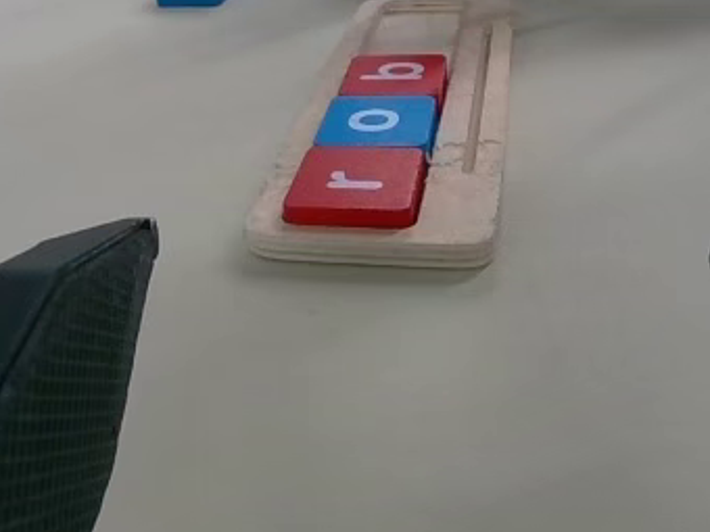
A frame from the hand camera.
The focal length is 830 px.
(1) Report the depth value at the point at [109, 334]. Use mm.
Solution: Approx. 87 mm
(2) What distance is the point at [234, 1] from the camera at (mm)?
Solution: Approx. 354 mm
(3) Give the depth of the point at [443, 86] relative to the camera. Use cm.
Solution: Approx. 25.2 cm
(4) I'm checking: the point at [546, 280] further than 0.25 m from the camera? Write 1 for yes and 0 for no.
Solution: 0
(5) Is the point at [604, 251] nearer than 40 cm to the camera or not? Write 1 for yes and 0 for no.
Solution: 1
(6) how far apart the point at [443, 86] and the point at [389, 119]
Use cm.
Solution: Approx. 3.2 cm
